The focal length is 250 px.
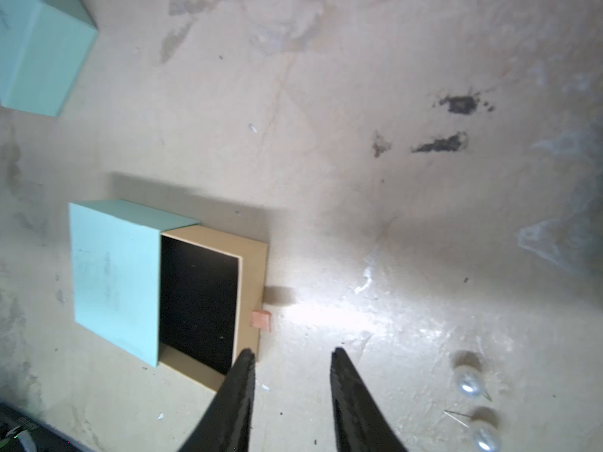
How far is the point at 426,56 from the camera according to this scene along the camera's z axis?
0.408 ft

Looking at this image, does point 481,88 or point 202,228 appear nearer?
point 481,88

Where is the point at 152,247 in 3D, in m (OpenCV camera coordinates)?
(-0.094, 0.012, 0.156)

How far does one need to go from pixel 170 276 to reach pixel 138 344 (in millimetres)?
51

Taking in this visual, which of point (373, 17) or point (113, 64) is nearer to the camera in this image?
point (373, 17)

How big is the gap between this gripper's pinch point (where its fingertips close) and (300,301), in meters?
0.070

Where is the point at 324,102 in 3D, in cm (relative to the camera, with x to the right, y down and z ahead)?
(1.3, -6.5, 14.4)

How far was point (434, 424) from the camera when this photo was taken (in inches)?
5.75

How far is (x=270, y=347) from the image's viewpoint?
178 mm

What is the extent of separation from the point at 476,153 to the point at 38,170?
0.381 m

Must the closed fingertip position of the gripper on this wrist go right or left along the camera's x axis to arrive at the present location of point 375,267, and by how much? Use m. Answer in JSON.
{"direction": "right", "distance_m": 0.045}

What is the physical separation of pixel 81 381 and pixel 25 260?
5.85 inches

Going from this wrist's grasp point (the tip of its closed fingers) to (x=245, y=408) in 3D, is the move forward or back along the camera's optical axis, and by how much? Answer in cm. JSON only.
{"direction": "back", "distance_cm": 1.7}

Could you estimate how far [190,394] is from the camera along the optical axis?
8.46 inches

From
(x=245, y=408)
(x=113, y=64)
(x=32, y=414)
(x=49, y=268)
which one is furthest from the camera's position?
(x=32, y=414)

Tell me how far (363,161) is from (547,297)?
10.2 cm

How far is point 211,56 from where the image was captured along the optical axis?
0.544ft

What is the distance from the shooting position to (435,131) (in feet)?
0.416

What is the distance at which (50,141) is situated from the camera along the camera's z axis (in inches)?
9.43

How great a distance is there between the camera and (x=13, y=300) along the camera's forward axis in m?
0.313

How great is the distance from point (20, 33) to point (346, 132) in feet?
0.816

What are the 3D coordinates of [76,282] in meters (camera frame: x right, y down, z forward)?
(-0.176, 0.041, 0.190)

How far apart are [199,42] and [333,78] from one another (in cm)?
9.9

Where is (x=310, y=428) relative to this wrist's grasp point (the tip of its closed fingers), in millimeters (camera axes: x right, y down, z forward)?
(9, 80, 81)

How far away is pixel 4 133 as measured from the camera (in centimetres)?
26.7

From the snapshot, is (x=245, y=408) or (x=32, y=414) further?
(x=32, y=414)

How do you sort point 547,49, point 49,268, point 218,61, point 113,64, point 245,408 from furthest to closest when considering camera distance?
point 49,268, point 113,64, point 218,61, point 547,49, point 245,408
